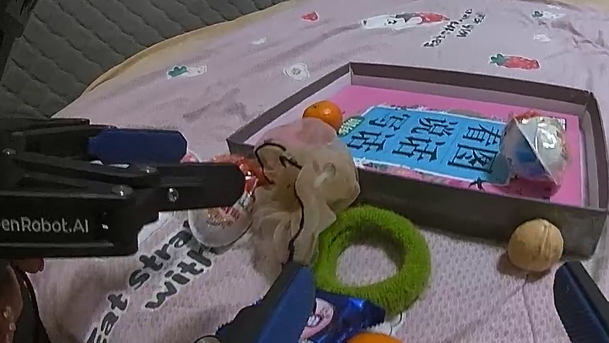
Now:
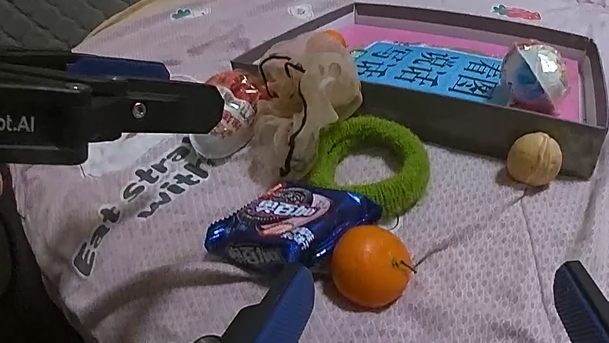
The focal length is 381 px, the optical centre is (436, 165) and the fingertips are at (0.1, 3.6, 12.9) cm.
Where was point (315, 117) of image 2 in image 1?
[312, 219]
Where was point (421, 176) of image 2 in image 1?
[422, 272]
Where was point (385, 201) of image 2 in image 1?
[388, 302]
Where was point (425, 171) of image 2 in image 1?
[425, 266]
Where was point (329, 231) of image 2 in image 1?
[334, 340]
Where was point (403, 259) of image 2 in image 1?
out of view
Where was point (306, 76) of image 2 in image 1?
[301, 174]
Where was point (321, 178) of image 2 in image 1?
[323, 277]
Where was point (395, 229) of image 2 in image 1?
[399, 326]
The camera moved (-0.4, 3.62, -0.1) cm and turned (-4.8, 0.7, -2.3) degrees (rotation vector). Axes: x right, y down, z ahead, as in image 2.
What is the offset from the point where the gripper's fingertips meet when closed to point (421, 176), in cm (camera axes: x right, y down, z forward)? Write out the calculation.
Same point in image 1: (422, 272)
Lens distortion: small
Without the rotation = (422, 272) rotated by (4.8, -0.7, 2.3) degrees = (414, 238)
Parallax in y = 238 - 176 = 62 px
Pixels from centre = 238 - 165 = 73 px
Depth = (focal length * move down - pixels from centre * move ahead) / parallax = (381 * 3.62 - 73 * (-0.1)) / 62 = (1379.22 - (-7.3)) / 62 = 1386.52 / 62 = 22.4 cm
Right of the camera = (x - centre x) * depth / focal length = (421 - 436) * 22.4 / 381 = -0.9 cm
Down from the camera = (y - centre y) * depth / focal length = (176 - 165) * 22.4 / 381 = 0.6 cm
From the fingertips = (right, down, depth) - fingertips = (-0.9, 0.6, 22.4) - (0.1, 3.6, 12.9) = (-1.0, -3.0, 9.5) cm
Between the fingers? no
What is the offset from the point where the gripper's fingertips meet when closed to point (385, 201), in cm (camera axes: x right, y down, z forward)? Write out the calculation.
Same point in image 1: (388, 302)
Lens distortion: too large to triangulate
Depth ~ 20.0 cm
Right of the camera = (x - centre x) * depth / focal length = (385 - 436) * 20.0 / 381 = -2.7 cm
Down from the camera = (y - centre y) * depth / focal length = (201 - 165) * 20.0 / 381 = 1.9 cm
From the fingertips = (right, down, depth) - fingertips = (-2.7, 1.9, 20.0) - (0.1, 3.6, 12.9) = (-2.8, -1.7, 7.1) cm
Between the fingers? no
